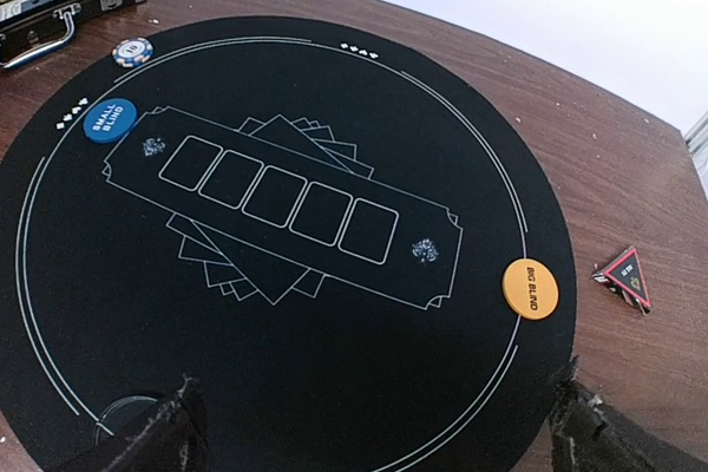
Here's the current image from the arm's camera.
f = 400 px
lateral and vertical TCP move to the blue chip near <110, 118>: 219 millimetres to the left; 33 millimetres up.
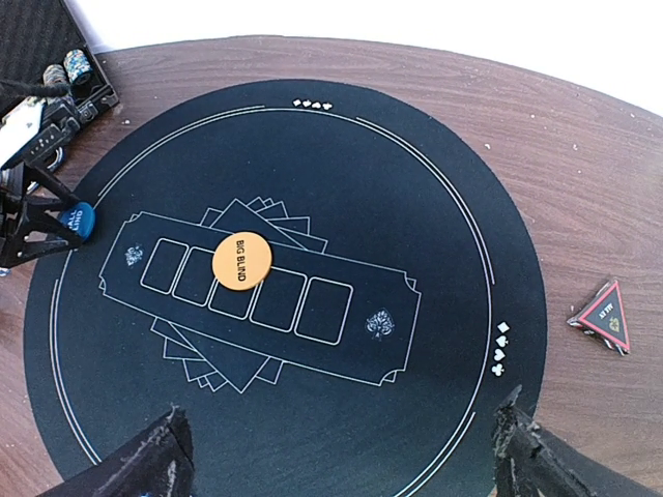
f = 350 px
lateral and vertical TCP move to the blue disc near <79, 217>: 253 millimetres to the left; 0 millimetres up.
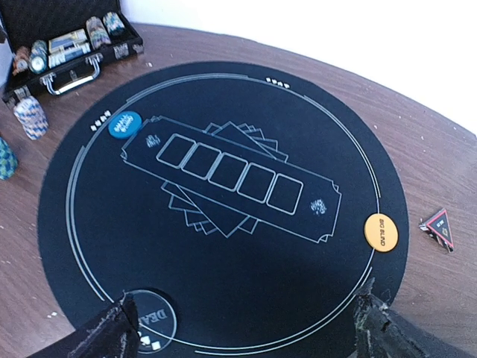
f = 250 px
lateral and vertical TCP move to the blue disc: 164 millimetres to the left; 25 millimetres up.
